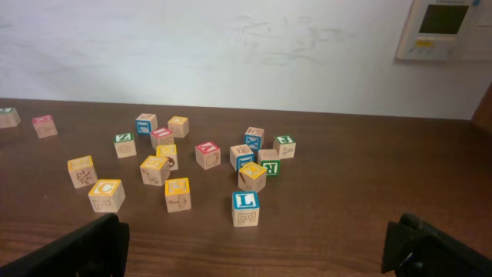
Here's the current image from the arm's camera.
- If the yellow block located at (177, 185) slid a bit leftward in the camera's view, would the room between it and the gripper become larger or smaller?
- larger
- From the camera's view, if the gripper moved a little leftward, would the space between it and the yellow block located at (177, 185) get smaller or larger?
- smaller
